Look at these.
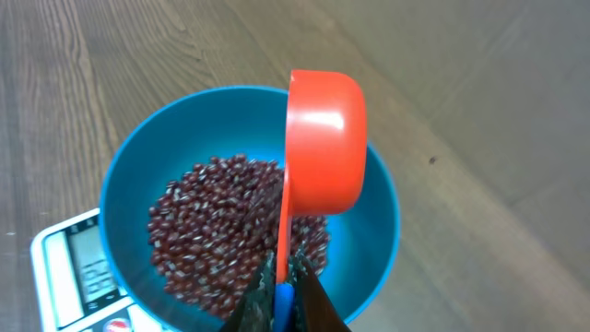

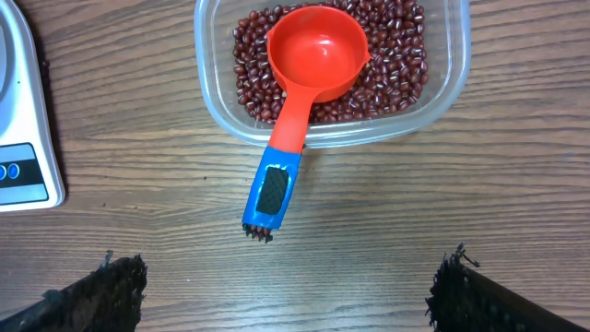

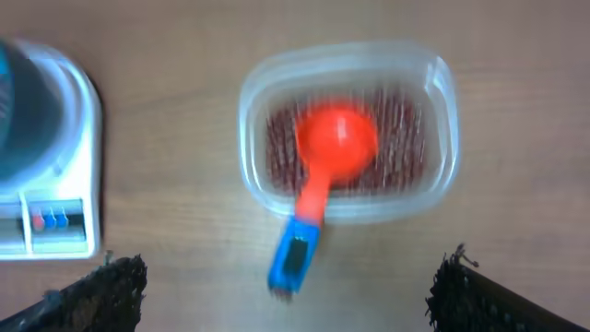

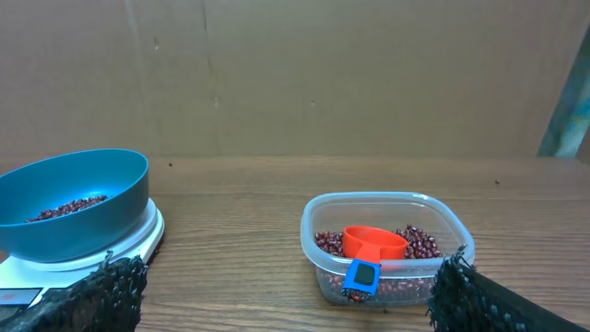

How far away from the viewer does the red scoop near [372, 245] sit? Roughly 10.8 inches.
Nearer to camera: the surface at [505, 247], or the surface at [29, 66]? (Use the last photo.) The surface at [505, 247].
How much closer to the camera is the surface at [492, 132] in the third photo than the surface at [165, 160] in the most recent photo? 14.0 inches.
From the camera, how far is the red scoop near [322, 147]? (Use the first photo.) Roughly 4.1 inches.
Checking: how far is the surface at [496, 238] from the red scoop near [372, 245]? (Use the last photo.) Roughly 8.7 inches.
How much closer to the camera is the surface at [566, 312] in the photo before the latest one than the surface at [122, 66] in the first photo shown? 3.9 inches.
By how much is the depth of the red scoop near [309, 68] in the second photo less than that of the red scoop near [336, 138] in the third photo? 1.3 inches.
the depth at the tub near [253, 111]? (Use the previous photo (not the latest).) Roughly 9.4 inches.
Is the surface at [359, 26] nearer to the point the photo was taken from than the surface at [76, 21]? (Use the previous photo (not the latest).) Yes.
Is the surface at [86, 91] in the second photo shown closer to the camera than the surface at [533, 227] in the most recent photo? Yes.
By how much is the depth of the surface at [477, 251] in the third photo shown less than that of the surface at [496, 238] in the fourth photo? 4.8 inches.
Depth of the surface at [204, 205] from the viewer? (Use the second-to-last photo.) Roughly 12.1 inches.
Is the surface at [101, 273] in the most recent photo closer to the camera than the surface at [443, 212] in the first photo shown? Yes.
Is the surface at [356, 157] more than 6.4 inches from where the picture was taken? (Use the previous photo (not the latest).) Yes.
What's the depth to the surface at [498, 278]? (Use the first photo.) Roughly 11.4 inches.
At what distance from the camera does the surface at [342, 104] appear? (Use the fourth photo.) Roughly 22.9 inches.
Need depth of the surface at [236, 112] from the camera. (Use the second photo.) Roughly 8.1 inches.
